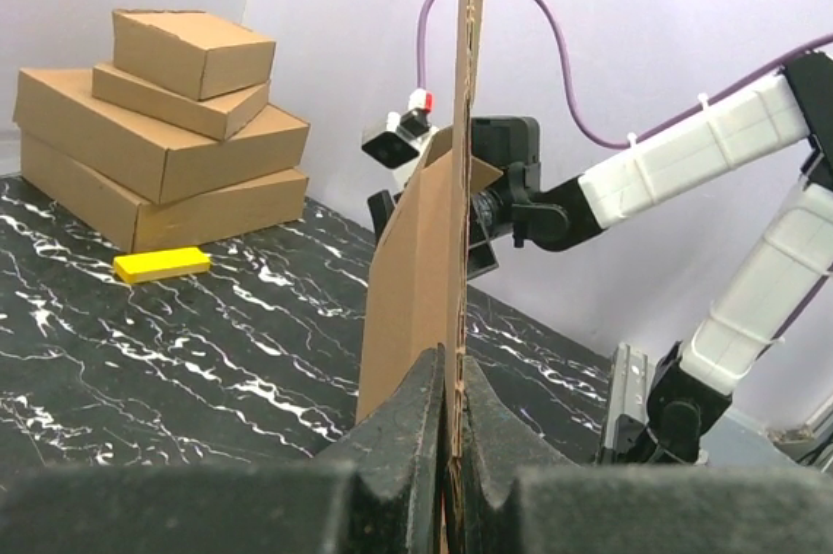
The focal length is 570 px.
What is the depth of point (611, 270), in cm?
83.1
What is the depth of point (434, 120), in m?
0.832
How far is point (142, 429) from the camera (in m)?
0.420
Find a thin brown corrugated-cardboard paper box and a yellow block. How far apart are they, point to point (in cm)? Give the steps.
Thin brown corrugated-cardboard paper box: at (137, 225), depth ≈ 56.7 cm
Yellow block: at (183, 261), depth ≈ 58.8 cm
Difference across the image ≈ 5.0 cm
Depth difference = 58.8 - 56.7 = 2.1 cm
Straight-line distance = √(difference across the image² + depth difference²) = √(5.0² + 2.1²) = 5.4 cm
